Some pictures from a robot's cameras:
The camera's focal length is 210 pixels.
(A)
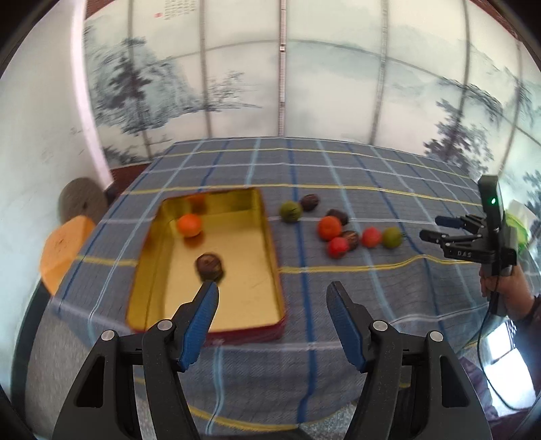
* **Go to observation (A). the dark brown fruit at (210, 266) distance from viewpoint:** 10 inches
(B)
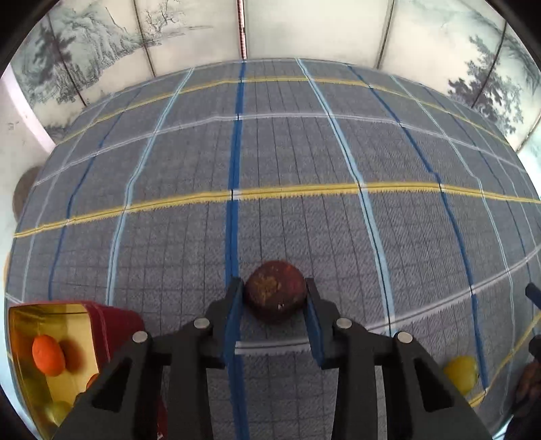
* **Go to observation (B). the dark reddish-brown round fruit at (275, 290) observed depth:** 4 inches
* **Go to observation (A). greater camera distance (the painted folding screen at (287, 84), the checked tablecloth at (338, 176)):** The painted folding screen
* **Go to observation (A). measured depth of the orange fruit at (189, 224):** 12 inches
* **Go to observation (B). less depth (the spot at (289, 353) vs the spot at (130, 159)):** The spot at (289, 353)
